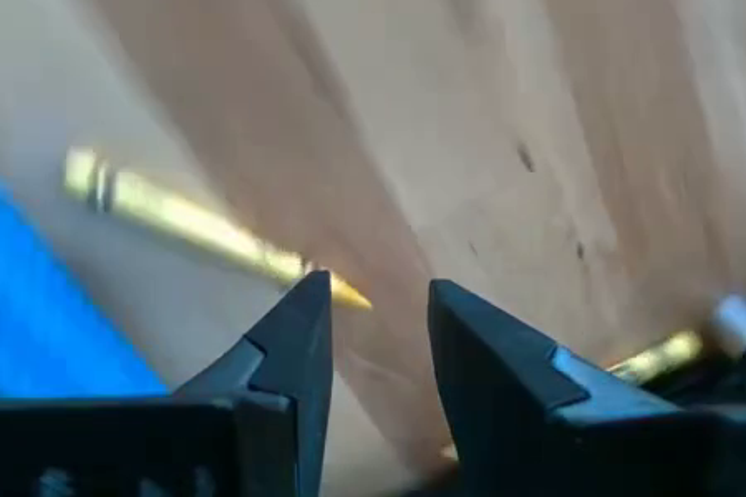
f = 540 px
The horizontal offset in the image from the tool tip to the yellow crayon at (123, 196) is 7.1 centimeters to the left.
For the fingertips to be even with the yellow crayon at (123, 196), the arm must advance 4.3 centimeters.
